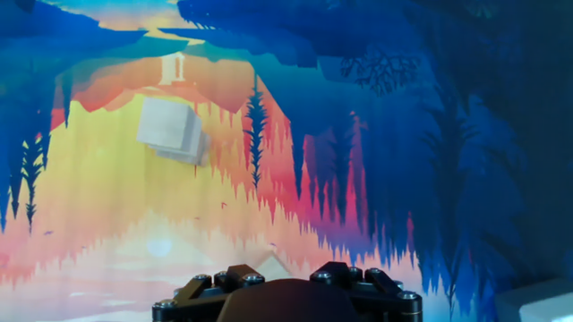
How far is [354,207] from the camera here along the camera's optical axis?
1.306ft

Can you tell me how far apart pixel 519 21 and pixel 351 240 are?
11.18 inches

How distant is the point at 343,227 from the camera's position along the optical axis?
0.397 metres

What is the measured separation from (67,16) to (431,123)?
1.214 feet

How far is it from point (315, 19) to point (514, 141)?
9.28 inches

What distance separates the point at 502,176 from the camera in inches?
16.10

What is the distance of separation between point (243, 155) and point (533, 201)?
0.296 m

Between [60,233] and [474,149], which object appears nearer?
[60,233]

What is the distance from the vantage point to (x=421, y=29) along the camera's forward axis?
0.410 meters

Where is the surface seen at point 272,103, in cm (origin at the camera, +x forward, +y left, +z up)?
(39.7, 1.7, 6.3)

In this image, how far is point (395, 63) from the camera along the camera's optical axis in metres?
0.407

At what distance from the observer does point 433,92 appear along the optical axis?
0.408 meters

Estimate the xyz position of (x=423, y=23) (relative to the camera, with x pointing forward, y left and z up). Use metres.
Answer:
(0.410, -0.135, 0.145)

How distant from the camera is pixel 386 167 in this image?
1.318 ft

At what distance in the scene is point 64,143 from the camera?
383 mm

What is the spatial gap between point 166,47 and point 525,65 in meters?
0.362

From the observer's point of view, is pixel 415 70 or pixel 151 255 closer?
pixel 151 255

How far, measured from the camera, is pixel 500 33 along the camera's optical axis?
0.414 meters

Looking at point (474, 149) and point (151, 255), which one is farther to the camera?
point (474, 149)

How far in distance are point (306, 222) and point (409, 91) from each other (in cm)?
16.6

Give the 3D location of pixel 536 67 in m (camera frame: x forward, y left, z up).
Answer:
(0.415, -0.253, 0.102)
